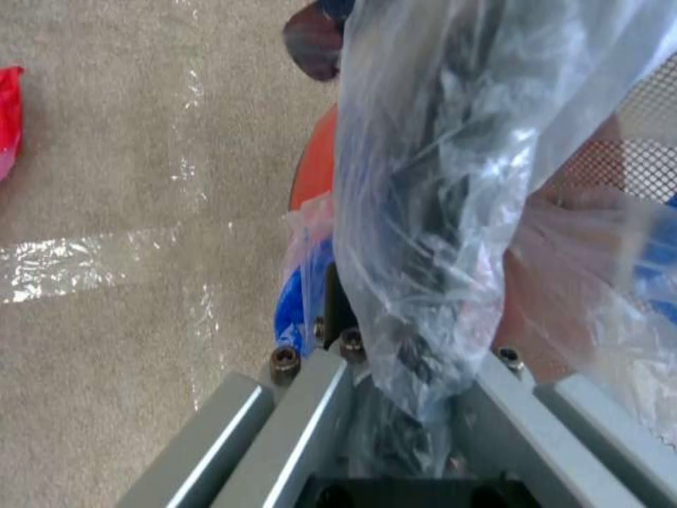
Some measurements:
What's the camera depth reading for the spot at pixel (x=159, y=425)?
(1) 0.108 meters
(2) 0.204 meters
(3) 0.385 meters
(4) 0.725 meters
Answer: (3)
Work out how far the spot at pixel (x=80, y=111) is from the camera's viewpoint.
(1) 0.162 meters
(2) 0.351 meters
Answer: (2)
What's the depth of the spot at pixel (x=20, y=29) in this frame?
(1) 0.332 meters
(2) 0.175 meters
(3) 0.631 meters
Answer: (1)
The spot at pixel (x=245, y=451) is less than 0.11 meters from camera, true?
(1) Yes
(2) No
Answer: (1)
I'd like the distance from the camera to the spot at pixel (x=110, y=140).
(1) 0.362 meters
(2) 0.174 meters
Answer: (1)
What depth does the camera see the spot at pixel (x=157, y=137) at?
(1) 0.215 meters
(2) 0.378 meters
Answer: (2)
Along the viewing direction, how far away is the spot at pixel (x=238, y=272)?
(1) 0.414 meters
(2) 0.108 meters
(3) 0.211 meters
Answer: (1)
